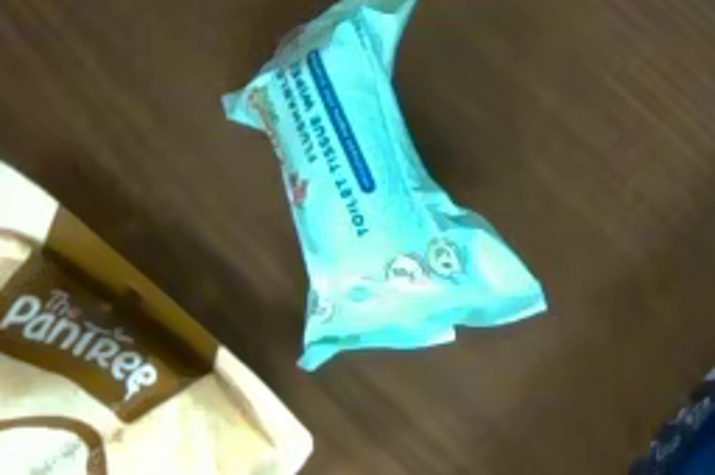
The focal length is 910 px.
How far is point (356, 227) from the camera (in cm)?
28.2
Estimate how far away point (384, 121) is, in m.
0.282
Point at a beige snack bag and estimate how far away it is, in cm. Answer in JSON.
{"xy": [101, 428], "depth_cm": 27.1}
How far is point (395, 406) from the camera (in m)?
0.325
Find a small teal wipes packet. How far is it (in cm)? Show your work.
Pixel: (411, 264)
Edge pixels: (304, 27), (428, 345)
Size in pixels = √((428 − 304)² + (345 − 27)²) = 341 px
Real size ≈ 10.9 cm
Distance = focal length × real size / size in pixels = 910 × 10.9 / 341 = 29.1 cm
